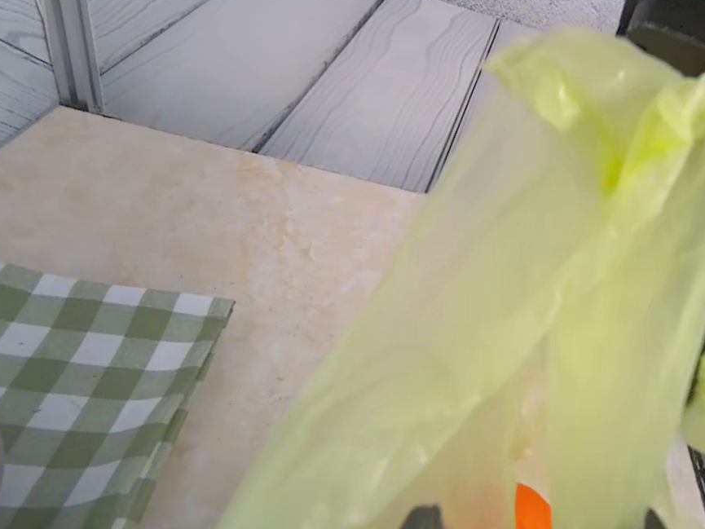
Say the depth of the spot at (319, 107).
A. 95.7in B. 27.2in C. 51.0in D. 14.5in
B
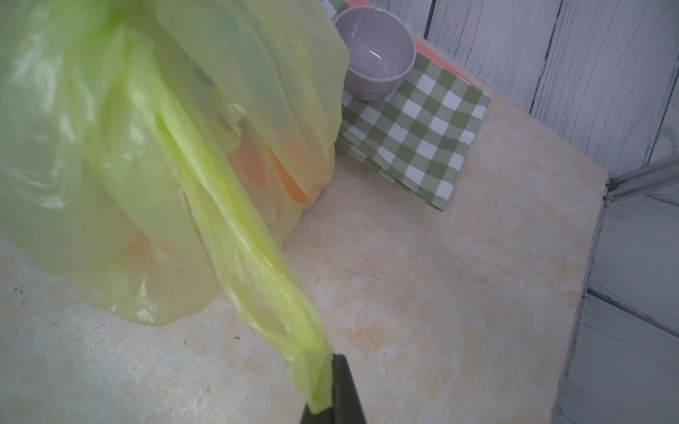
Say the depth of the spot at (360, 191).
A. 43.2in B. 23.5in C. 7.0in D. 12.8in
D
